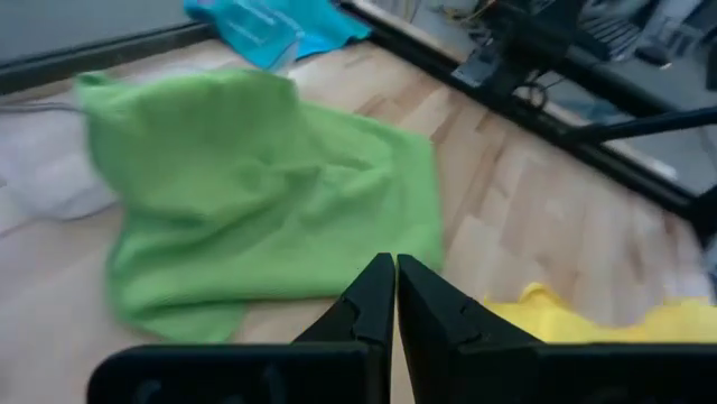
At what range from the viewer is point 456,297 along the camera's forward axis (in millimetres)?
75

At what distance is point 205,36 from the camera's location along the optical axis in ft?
1.58

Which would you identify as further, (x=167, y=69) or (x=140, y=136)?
(x=167, y=69)

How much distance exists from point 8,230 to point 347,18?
21.73 inches

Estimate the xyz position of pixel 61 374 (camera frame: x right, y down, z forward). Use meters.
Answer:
(-0.169, 0.095, 0.201)

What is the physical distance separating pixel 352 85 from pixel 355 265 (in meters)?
0.30

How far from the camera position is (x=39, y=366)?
201 mm

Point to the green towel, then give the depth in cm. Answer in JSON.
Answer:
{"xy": [258, 192], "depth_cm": 30.1}

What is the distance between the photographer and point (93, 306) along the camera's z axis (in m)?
0.23

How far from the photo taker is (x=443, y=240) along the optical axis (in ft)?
1.20

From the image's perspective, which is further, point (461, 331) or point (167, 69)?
point (167, 69)

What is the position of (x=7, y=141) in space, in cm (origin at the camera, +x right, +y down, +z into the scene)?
(-28.1, -5.0, 28.5)

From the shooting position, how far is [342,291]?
0.937ft

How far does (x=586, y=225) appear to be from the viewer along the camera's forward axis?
18.34 inches

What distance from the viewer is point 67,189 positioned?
0.28 metres

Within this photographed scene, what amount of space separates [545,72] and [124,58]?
57.8 centimetres

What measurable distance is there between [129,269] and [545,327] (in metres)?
0.32

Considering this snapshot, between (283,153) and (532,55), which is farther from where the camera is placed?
(532,55)
